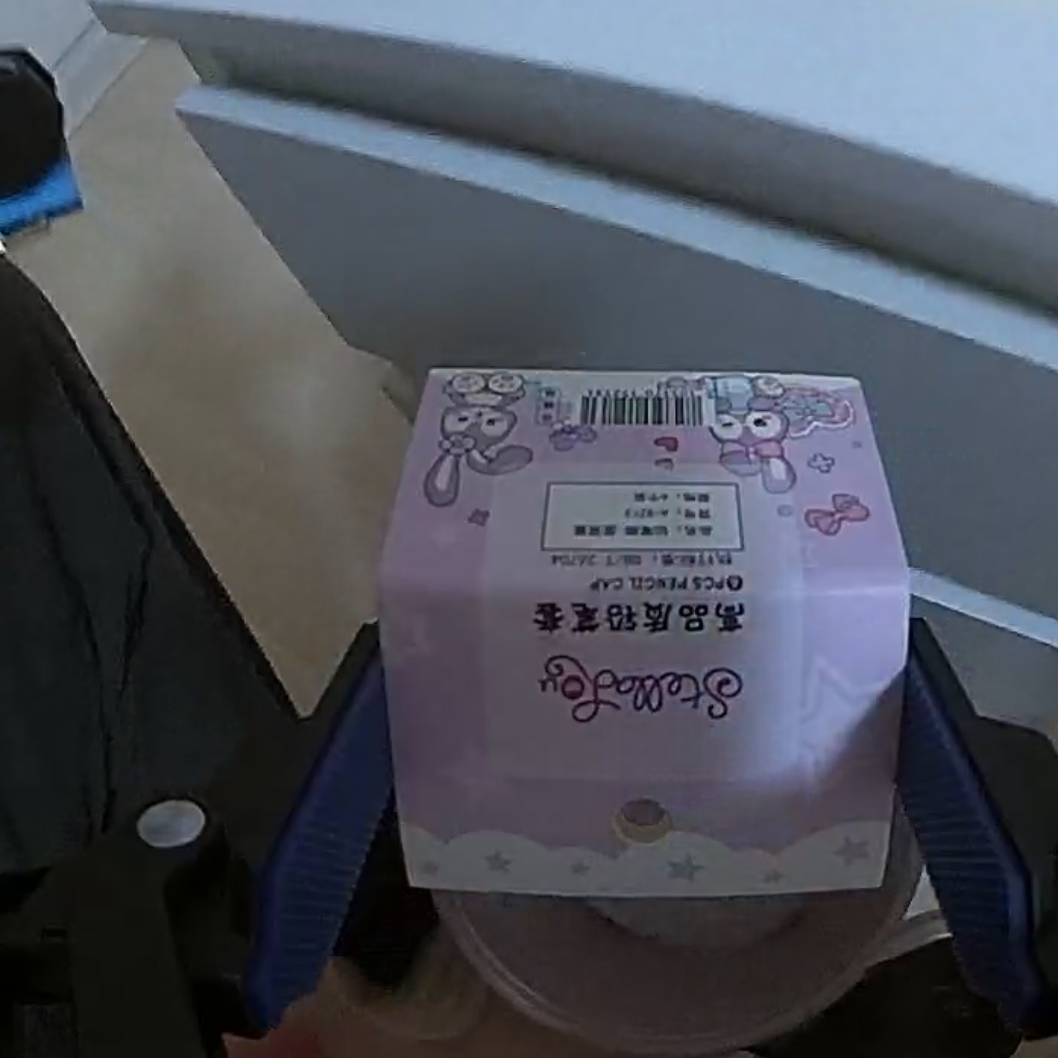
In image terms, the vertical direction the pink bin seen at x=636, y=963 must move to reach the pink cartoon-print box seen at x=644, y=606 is up.
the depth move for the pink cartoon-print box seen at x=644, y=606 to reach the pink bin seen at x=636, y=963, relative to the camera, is farther
